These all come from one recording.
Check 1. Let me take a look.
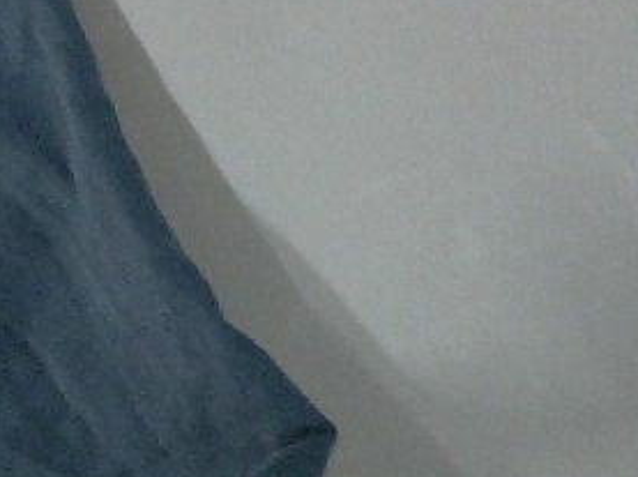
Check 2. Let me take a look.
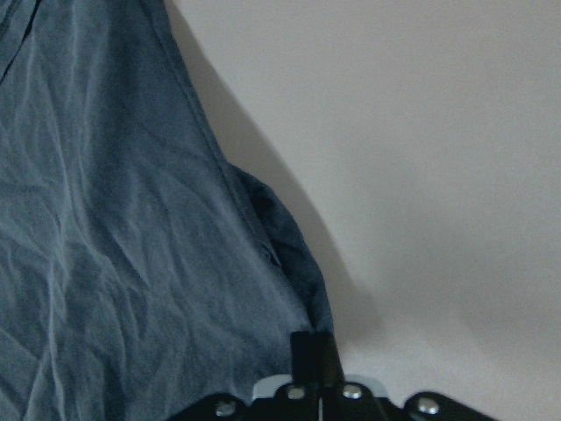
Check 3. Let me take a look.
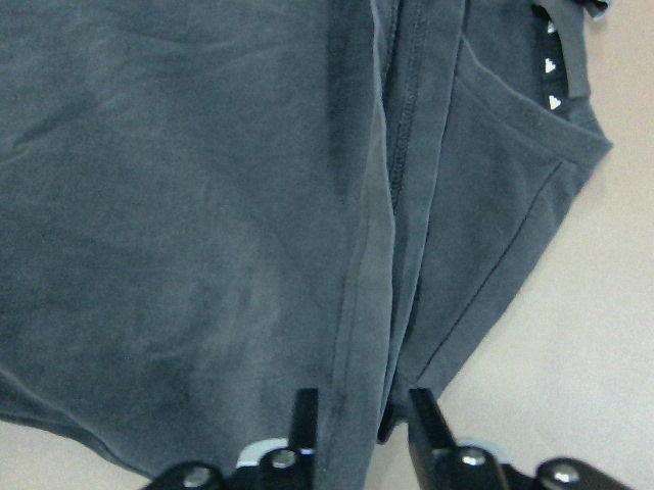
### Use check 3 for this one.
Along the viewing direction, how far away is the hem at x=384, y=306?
23.7 centimetres

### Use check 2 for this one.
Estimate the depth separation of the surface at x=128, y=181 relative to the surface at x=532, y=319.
5.5 centimetres

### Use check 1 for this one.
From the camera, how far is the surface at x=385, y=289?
24.7 centimetres

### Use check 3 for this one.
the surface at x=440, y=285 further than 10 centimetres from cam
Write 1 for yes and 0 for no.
1

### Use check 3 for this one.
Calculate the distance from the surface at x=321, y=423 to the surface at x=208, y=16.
22.9 centimetres

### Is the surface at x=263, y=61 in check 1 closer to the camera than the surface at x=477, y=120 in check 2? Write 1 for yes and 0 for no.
0

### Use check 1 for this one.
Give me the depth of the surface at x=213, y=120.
25.7 centimetres

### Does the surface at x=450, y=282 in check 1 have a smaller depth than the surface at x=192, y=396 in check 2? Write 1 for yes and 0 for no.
0

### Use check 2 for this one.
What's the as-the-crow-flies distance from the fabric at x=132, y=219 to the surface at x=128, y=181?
2.0 centimetres

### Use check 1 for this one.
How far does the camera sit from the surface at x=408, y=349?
24.4 centimetres

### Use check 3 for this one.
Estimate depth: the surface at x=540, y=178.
25.5 centimetres

